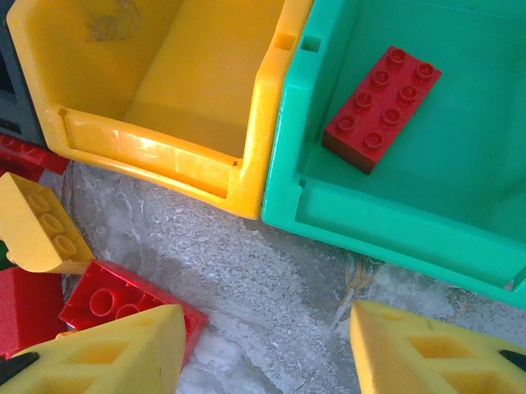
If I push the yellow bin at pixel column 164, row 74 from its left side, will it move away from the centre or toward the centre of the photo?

toward the centre

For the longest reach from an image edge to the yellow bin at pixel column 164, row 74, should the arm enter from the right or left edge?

right

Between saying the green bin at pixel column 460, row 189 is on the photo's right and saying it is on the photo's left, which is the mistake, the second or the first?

the second

